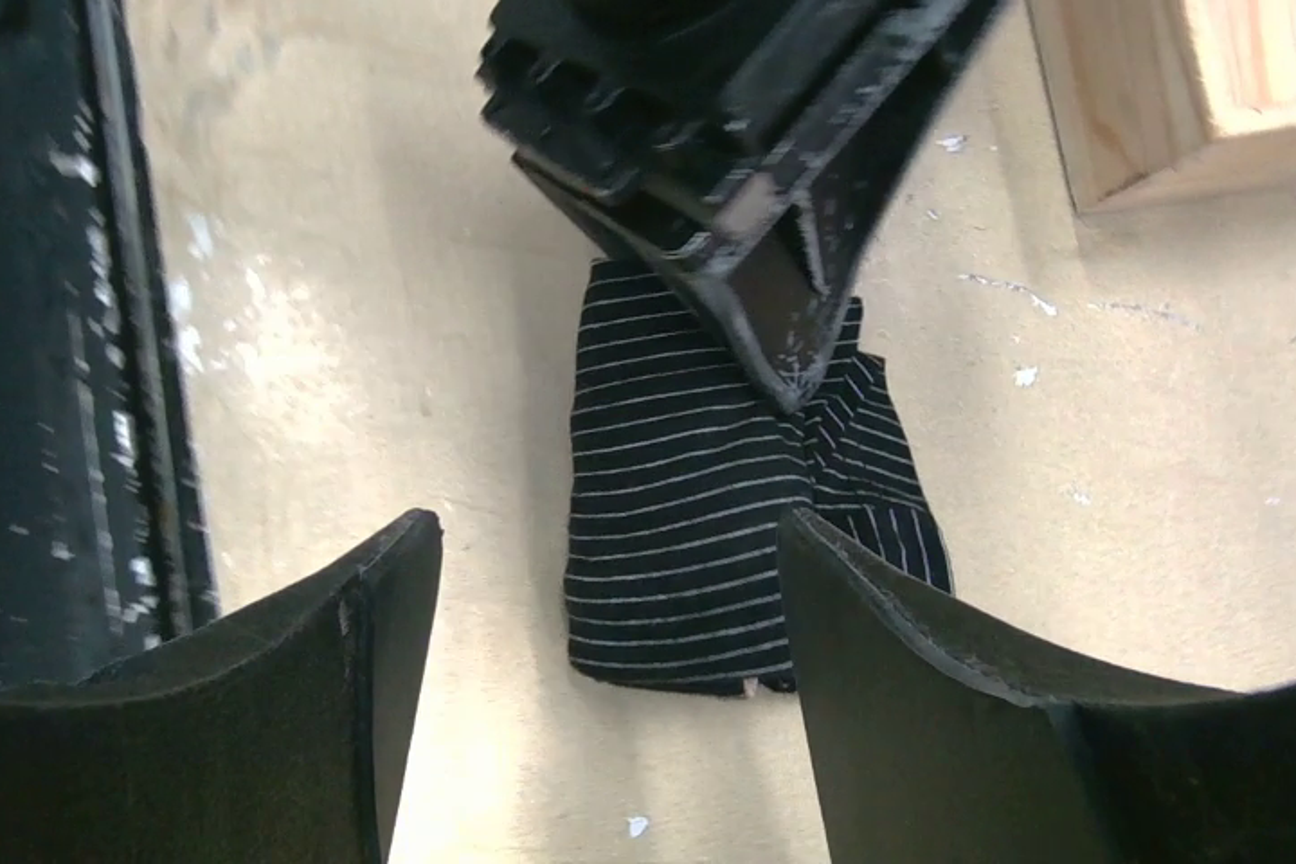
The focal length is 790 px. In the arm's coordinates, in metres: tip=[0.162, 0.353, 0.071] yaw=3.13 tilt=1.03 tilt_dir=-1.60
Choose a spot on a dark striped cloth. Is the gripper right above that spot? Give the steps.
Dark striped cloth: pixel (695, 463)
Going straight down, the gripper lands at: (606, 529)
Error right in the picture ≈ 0.021 m
Error up in the picture ≈ 0.014 m
Picture right, in the arm's axes = (cos(yaw), sin(yaw)) = (cos(3.13), sin(3.13)) = (-1.000, 0.012)
Picture up, in the arm's axes = (-sin(yaw), cos(yaw)) = (-0.012, -1.000)
Move = error right · picture right + error up · picture up = 0.021 · (-1.000, 0.012) + 0.014 · (-0.012, -1.000) = (-0.021, -0.014) m
Target = tip + move = (0.162, 0.353) + (-0.021, -0.014) = (0.141, 0.339) m
Length of the move = √((-0.021)² + (-0.014)²) = 0.025 m
Lined up (within 0.02 m)? 0.025 ≥ 0.02, so no
